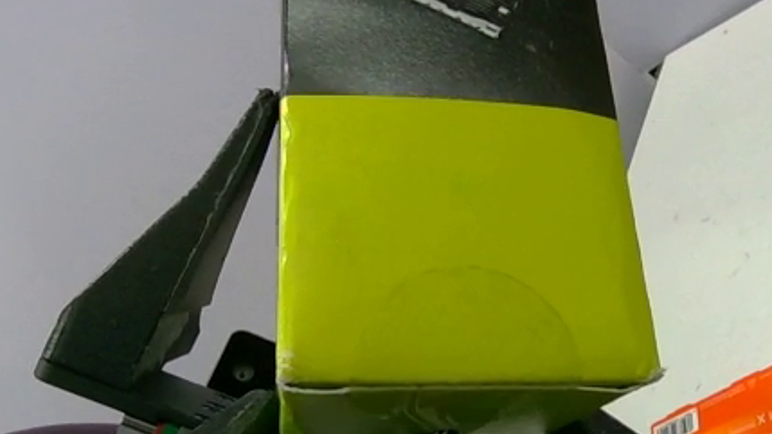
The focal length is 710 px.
Distance between end-effector fingertips and the black-and-lime box at (465, 298)? No need to be exact. 68 millimetres
In this wrist-cam shot, is the orange pack on the left or the right side of the fingers? Right
how far ahead of the gripper tips is the orange pack along its axis
No need to be exact. 123 millimetres
